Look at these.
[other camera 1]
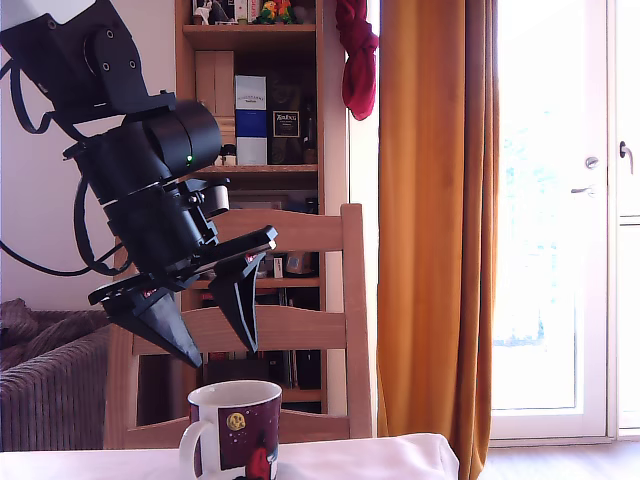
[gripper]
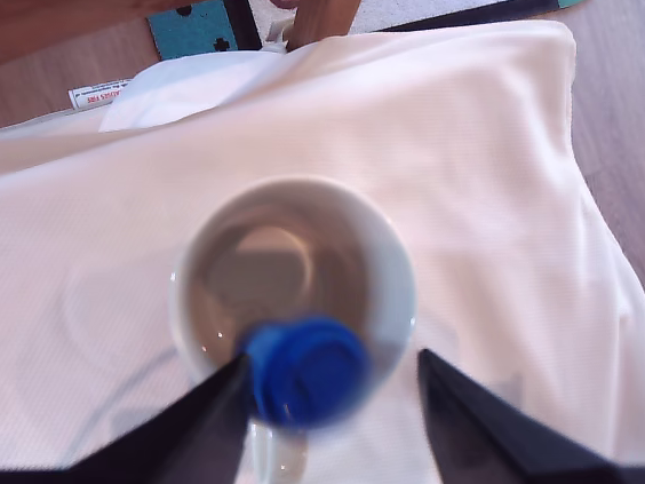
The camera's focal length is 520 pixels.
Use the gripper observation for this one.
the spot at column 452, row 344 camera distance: 27.0 centimetres
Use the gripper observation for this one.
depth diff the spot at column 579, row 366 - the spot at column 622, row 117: -79.4 centimetres
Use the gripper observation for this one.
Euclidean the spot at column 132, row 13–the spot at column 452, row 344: 23.5 centimetres
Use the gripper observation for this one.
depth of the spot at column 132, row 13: 26.2 centimetres
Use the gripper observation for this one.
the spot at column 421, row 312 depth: 26.6 centimetres
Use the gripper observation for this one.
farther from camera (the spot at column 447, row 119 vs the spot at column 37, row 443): the spot at column 447, row 119
